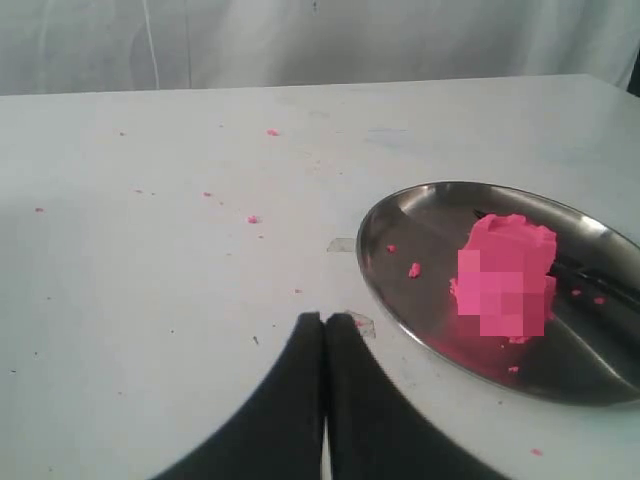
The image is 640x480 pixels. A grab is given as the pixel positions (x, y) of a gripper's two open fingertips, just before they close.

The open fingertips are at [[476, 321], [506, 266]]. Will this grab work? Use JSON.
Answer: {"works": true}

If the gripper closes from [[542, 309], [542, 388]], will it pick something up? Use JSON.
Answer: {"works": false, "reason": "finger_hits_object"}

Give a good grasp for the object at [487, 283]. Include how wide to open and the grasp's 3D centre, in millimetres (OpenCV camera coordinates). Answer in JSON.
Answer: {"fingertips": [[443, 267], [562, 309]], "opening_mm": 88, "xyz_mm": [138, 53, 376]}

